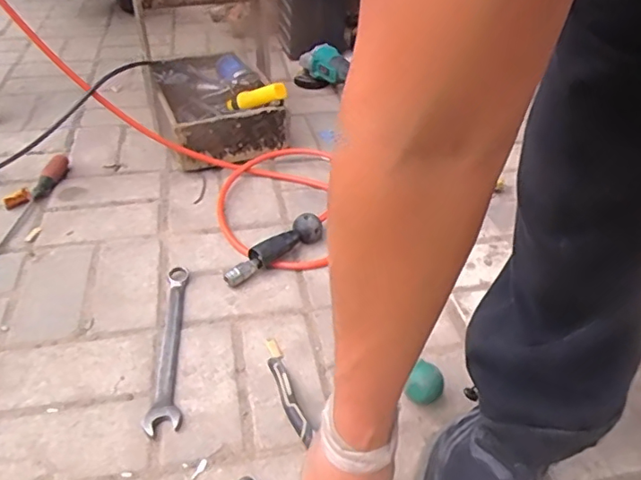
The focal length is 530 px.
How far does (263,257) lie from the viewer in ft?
2.511

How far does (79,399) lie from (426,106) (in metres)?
0.553

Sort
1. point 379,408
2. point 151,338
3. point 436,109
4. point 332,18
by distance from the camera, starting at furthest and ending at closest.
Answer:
point 332,18 → point 151,338 → point 379,408 → point 436,109

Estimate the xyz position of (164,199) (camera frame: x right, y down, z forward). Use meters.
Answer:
(-0.269, -0.070, 0.908)

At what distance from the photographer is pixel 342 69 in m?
1.223

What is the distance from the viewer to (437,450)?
0.536m

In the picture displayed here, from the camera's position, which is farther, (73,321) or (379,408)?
(73,321)

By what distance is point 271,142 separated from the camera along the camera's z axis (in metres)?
1.003

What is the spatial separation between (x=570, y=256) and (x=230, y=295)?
1.508ft

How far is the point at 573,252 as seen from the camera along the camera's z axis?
0.431 metres

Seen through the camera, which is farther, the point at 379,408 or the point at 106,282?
the point at 106,282

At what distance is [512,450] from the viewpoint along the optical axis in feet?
1.649

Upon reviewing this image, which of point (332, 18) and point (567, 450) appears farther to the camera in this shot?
point (332, 18)

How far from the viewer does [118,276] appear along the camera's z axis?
760mm

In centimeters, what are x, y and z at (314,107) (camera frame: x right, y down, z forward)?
(-1.5, -30.7, 121.7)

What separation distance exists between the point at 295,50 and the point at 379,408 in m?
1.176

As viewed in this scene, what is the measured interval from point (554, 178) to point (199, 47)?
4.125ft

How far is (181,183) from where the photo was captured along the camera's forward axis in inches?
37.21

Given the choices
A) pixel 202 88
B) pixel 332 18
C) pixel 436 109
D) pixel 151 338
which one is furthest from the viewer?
pixel 332 18

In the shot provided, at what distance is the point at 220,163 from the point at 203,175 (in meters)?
0.039

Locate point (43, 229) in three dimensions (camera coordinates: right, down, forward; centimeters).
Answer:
(-43.3, -1.6, 82.5)

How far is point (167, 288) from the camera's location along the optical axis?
0.746m

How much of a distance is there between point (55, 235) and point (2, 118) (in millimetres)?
425
